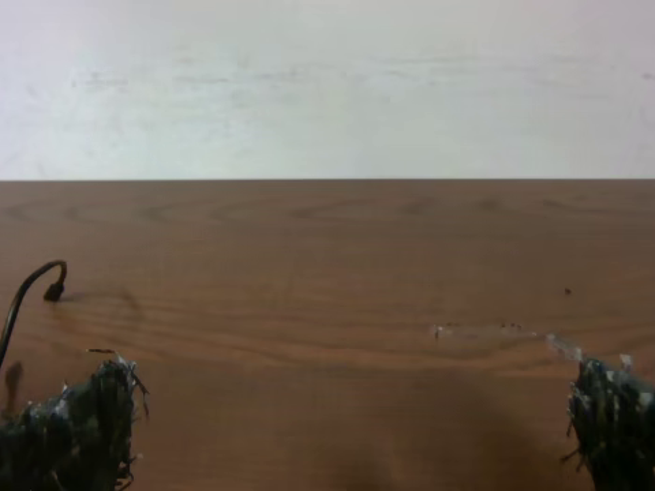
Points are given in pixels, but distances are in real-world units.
What is the Euclidean distance between the spot at pixel (74, 318) and the spot at pixel (591, 78)? 58.2 cm.
What is the Euclidean distance between the spot at pixel (348, 295) and the spot at pixel (133, 318)? 18.6 cm.
What is the Euclidean distance between the spot at pixel (554, 261) and the spot at pixel (318, 62)? 34.4 cm.
Is the spot at pixel (318, 62) in excess of 66 cm from the lens? Reply YES or NO. NO.
What's the depth of the spot at pixel (348, 295) in this frame? 38.7 cm.
The spot at pixel (554, 261) is how far from the camera? 40.5 cm.
What's the z-distance of the spot at pixel (74, 318) from the camera? 39.0 cm.
How far is the spot at pixel (591, 78) from me, looking through this camera? 48.3 cm.
